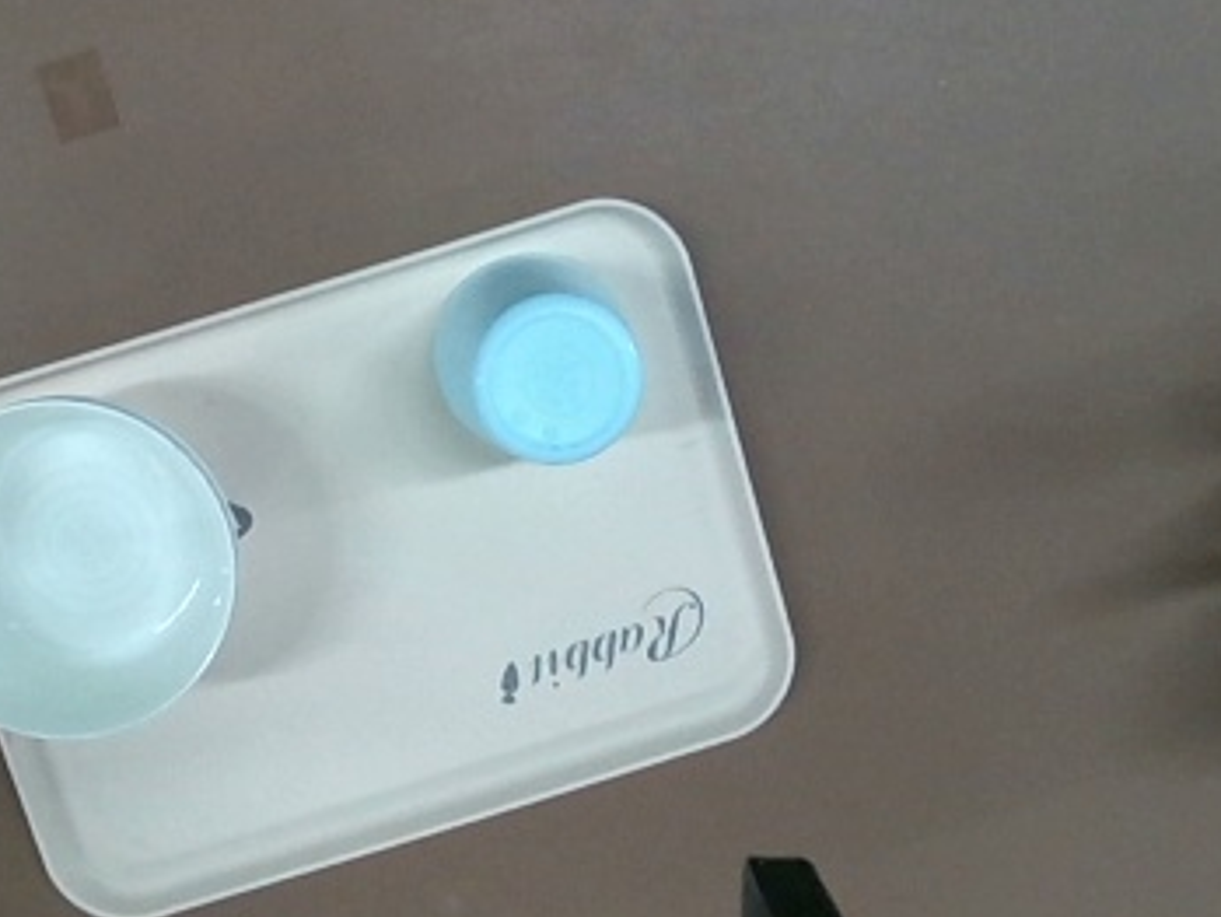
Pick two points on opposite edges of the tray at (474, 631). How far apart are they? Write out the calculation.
Physical size: about 22.1 cm
Opposite edges: (280, 298), (441, 827)
Size in pixels = sqrt((441 - 280)^2 + (827 - 298)^2) = 553 px
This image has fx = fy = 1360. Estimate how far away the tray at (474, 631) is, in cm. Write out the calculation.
Depth = focal length * physical size / size in pixels = 1360 * 22.1 / 553 = 54.4 cm
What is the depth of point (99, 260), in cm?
51.2
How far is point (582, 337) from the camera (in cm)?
43.8
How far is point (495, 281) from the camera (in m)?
0.492
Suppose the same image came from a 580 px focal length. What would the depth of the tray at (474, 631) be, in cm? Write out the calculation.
Depth = focal length * physical size / size in pixels = 580 * 22.1 / 553 = 23.2 cm
